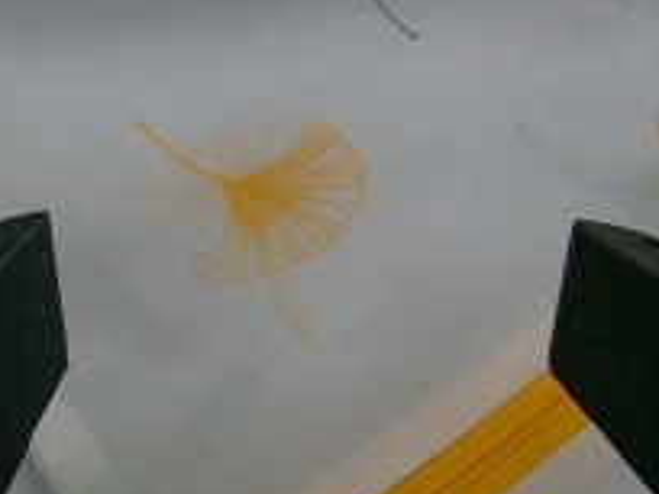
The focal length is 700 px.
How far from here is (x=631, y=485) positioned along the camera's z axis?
13.8 centimetres

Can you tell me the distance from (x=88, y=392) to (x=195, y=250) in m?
0.041

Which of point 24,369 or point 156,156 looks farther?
point 156,156

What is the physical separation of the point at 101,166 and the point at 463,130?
0.094 meters

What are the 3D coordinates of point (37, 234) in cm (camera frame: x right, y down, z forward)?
(-3.9, -0.2, 9.1)

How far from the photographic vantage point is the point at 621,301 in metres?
0.094

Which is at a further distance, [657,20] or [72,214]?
[657,20]

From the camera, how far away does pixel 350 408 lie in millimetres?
140

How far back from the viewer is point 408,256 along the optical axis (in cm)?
16.4

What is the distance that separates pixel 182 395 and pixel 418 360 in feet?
0.162

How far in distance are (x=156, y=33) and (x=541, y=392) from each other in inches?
5.53

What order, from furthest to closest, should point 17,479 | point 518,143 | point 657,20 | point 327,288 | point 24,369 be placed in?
point 657,20 → point 518,143 → point 327,288 → point 17,479 → point 24,369

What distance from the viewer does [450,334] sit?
0.504ft

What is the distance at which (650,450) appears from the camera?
0.293 feet

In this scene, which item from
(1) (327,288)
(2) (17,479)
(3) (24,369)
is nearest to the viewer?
(3) (24,369)

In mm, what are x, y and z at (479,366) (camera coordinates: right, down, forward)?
(31, 25, 150)

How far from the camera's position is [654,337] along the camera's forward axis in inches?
3.50

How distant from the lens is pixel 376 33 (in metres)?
0.210

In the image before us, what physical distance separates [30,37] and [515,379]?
157mm

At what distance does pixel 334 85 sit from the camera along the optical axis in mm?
195

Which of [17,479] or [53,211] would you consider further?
[53,211]

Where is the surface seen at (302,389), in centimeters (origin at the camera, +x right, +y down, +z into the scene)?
(-0.6, 2.9, 14.1)

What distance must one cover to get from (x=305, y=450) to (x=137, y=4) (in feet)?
0.470
